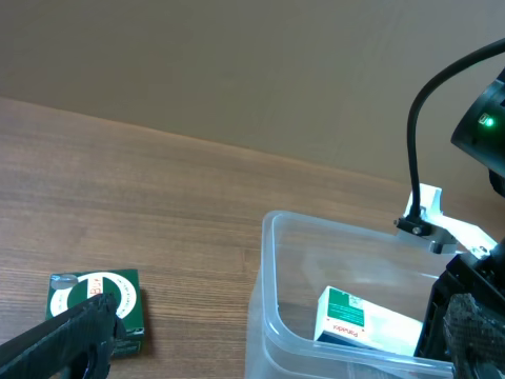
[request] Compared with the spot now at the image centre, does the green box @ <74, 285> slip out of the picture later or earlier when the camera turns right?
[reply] earlier
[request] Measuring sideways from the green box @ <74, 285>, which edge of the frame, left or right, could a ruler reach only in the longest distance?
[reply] right
